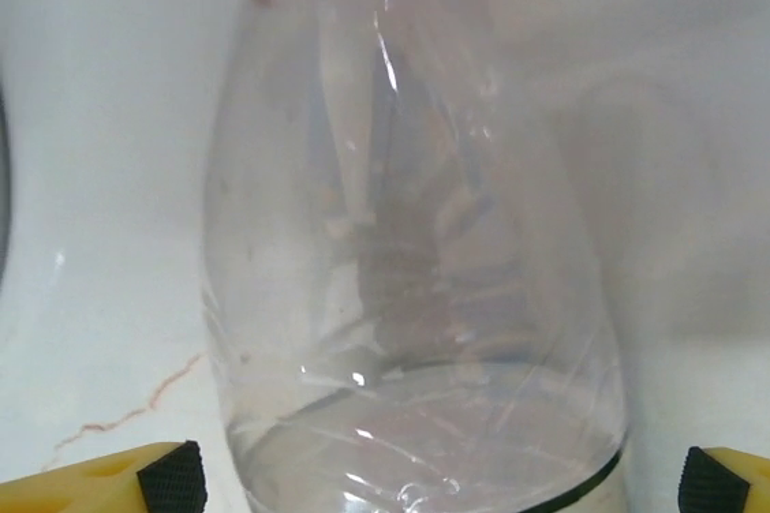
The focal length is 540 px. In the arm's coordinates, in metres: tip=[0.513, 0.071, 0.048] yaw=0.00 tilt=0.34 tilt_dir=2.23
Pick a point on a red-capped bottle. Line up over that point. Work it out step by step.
Red-capped bottle: at (410, 292)
Spot straight below the gripper: (461, 419)
Offset right in the image ≈ -0.014 m
Offset up in the image ≈ 0.025 m
Image right, in the arm's axes = (cos(yaw), sin(yaw)) = (cos(0.00), sin(0.00)) = (1.000, 0.000)
Image up, in the arm's axes = (-sin(yaw), cos(yaw)) = (0.000, 1.000)
Move = offset right × image right + offset up × image up = -0.014 × (1.000, 0.000) + 0.025 × (0.000, 1.000) = (-0.014, 0.025) m
Goal = tip + move = (0.513, 0.071) + (-0.014, 0.025) = (0.499, 0.096) m
Distance to move = √((-0.014)² + 0.025²) = 0.029 m
Already lined up (within 0.02 m)? 0.029 ≥ 0.02, so no
